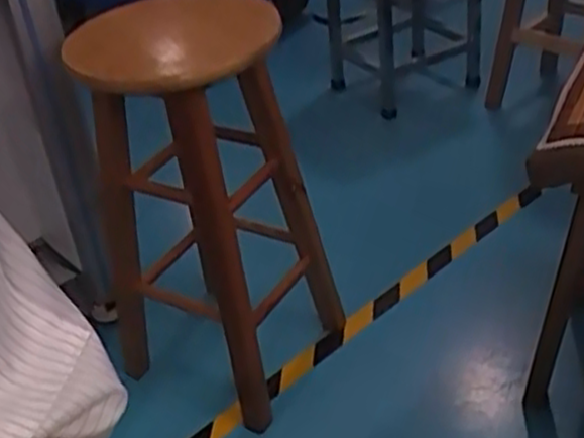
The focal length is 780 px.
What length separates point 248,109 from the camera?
115.7cm

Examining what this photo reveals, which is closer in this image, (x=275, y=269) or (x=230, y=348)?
(x=230, y=348)

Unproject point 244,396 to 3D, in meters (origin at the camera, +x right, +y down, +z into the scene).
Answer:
(-0.075, 0.281, 1.245)

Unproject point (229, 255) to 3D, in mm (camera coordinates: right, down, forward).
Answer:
(-90, 53, 1124)

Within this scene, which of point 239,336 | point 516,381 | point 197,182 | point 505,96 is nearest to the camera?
point 197,182

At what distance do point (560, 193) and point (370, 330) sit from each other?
0.458m

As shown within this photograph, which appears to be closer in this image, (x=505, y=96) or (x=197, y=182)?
(x=197, y=182)

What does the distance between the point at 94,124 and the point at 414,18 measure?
1478 millimetres

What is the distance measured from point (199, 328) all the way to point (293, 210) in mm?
244

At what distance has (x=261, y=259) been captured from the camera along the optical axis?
4.586ft

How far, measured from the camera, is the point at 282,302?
1.416m

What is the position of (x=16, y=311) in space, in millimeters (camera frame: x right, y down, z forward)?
(-119, 40, 336)

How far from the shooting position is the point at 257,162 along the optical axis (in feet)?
4.083

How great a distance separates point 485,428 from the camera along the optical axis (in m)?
1.454

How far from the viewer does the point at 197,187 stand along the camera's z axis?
3.550 feet

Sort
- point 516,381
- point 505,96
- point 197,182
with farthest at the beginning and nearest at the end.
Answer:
point 505,96 → point 516,381 → point 197,182

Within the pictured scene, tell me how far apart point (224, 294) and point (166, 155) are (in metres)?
0.235

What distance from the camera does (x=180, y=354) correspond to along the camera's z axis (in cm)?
126.4

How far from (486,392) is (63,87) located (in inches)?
35.47

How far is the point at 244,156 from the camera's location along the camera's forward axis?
125.8 centimetres

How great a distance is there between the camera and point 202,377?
1264 mm

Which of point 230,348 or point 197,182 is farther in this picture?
point 230,348

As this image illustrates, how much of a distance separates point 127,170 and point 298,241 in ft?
1.107
